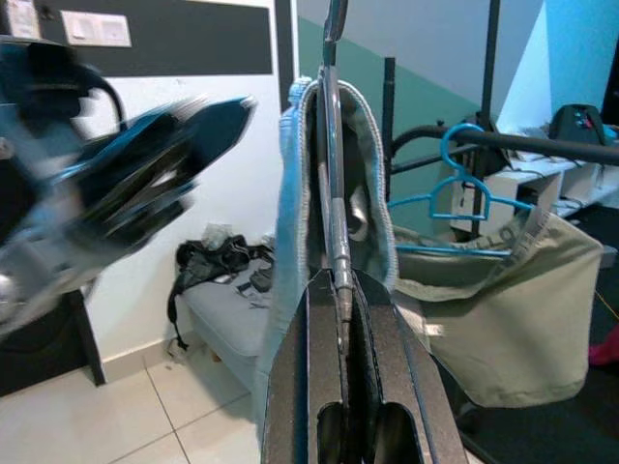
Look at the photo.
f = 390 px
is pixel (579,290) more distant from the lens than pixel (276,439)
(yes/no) Yes.
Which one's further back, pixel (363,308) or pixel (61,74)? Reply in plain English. Pixel (61,74) is farther.
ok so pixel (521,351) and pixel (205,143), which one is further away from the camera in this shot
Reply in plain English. Pixel (521,351) is further.
